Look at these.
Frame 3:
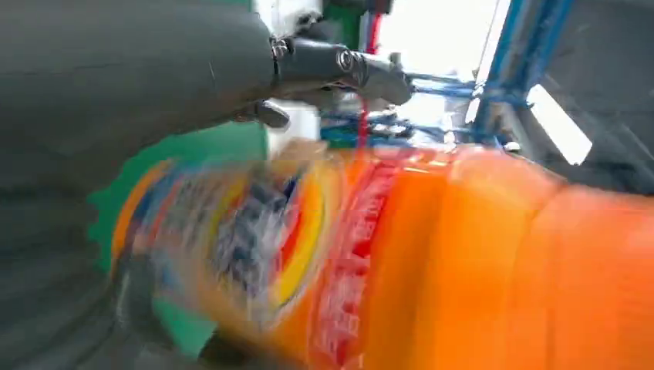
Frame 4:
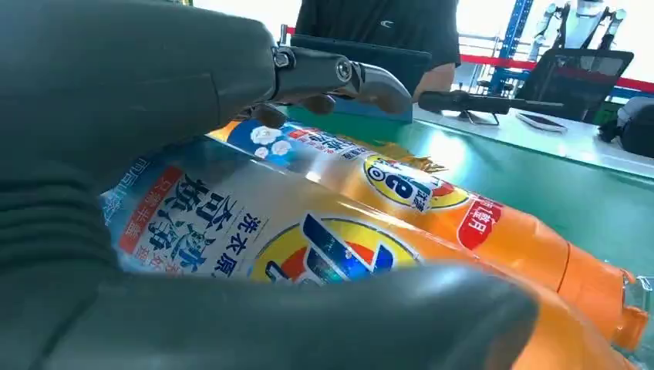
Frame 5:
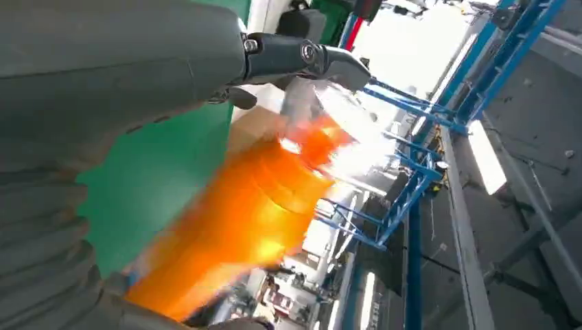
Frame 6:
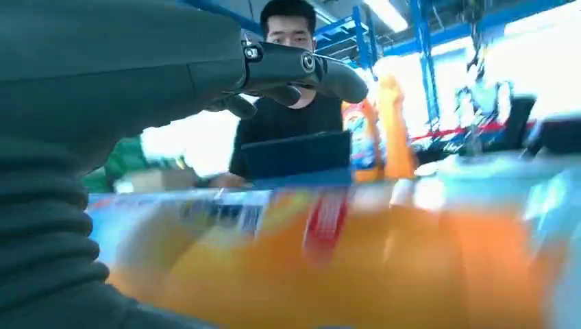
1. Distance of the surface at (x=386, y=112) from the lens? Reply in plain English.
I'd estimate 29.7 in.
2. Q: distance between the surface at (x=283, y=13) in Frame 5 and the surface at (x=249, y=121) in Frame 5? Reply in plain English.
14.9 in or so.
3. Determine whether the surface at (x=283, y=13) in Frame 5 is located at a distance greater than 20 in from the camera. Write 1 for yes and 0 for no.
1
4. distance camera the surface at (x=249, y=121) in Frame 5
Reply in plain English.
40.8 in.
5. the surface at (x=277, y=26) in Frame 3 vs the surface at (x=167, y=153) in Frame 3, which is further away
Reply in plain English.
The surface at (x=277, y=26) in Frame 3 is the farther one.
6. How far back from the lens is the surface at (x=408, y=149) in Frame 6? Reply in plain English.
About 28.8 in.
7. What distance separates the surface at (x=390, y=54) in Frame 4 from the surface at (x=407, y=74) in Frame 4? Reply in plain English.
Estimated: 2.3 in.
